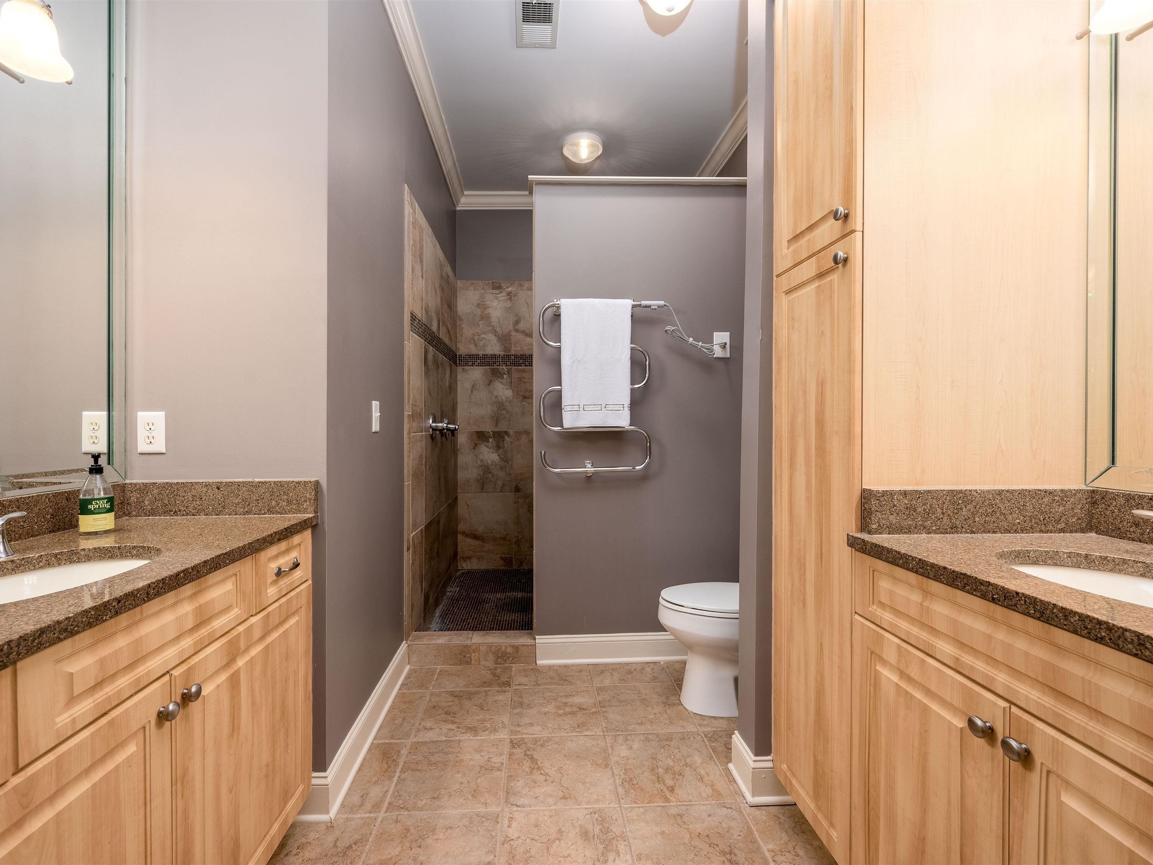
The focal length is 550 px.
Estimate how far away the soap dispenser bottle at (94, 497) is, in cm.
121.1
